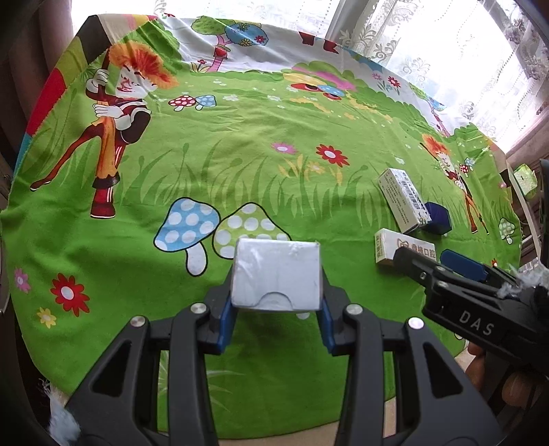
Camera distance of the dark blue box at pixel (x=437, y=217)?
197 millimetres
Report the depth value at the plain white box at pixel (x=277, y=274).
92 millimetres
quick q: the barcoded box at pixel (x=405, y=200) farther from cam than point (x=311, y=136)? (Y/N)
N
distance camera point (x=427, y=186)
263 millimetres
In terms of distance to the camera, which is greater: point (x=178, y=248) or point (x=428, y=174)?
point (x=428, y=174)
